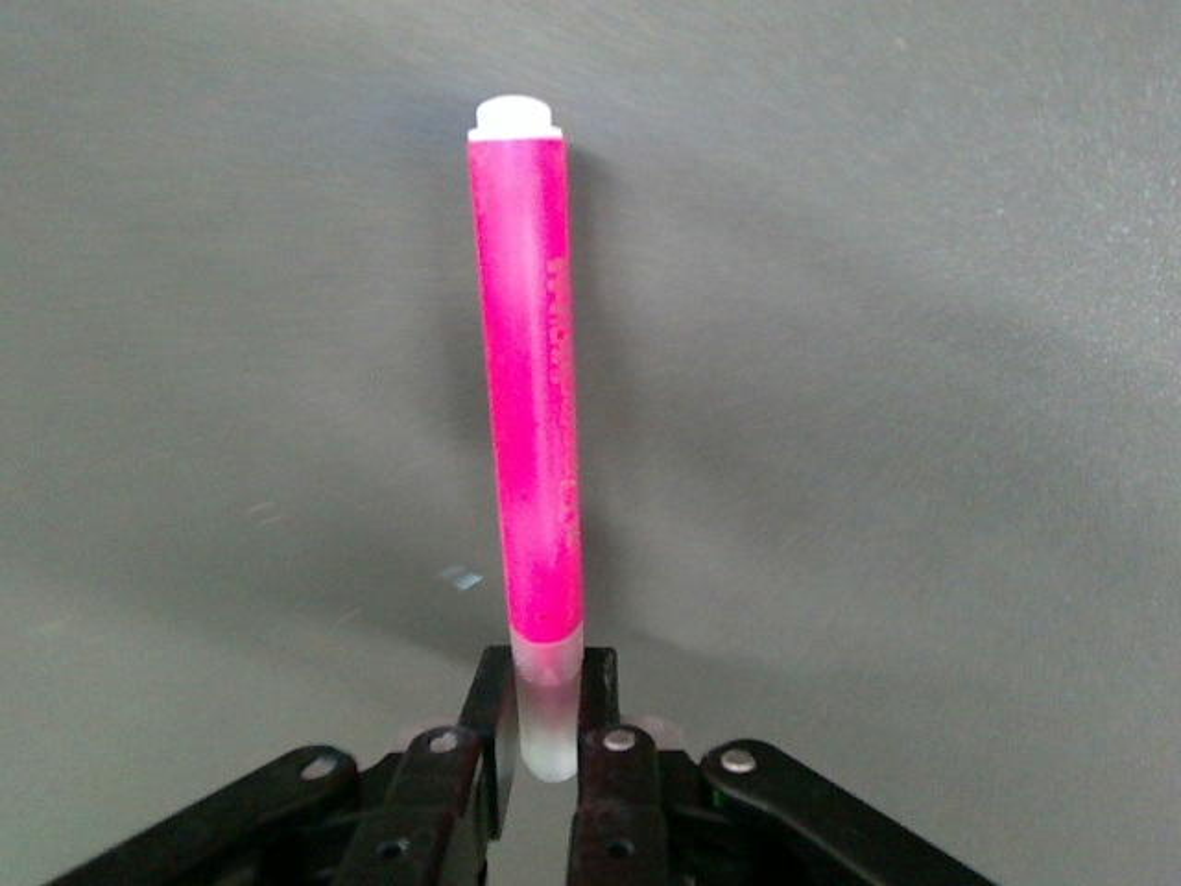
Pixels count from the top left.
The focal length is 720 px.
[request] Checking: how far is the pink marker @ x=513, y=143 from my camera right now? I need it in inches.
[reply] 4.4 in
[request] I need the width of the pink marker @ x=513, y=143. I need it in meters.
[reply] 0.015 m
